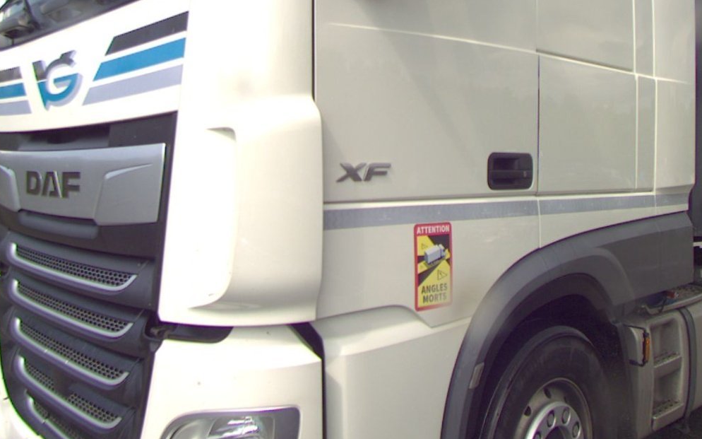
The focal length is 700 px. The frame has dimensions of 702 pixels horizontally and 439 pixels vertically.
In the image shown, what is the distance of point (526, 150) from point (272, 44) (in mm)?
1008

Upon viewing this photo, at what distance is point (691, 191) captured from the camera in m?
3.40

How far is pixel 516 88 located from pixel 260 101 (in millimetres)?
930

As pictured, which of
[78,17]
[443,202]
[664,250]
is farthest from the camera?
[664,250]

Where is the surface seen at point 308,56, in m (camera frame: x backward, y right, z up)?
(-1.76, -0.11, 0.40)

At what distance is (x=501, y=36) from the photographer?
2254mm

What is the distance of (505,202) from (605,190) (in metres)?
0.63

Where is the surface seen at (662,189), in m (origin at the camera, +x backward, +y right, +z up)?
(-3.17, 1.38, 0.13)

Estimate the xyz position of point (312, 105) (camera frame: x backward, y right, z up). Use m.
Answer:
(-1.89, -0.11, 0.30)

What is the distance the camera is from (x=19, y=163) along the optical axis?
3.25 m

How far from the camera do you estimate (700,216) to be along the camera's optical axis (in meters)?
3.73

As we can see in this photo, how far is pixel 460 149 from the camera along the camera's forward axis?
7.11ft

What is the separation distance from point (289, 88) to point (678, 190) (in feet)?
7.19

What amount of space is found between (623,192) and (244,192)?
5.56ft

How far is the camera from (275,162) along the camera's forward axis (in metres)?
1.81

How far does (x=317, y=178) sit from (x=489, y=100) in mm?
620

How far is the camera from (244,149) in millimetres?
1879

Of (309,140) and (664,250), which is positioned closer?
(309,140)

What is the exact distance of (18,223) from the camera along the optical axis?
3253 mm

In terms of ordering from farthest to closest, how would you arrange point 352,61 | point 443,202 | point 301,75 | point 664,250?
1. point 664,250
2. point 443,202
3. point 301,75
4. point 352,61

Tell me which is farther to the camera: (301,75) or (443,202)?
(443,202)

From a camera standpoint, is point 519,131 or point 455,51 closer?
point 455,51

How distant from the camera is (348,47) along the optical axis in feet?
5.66
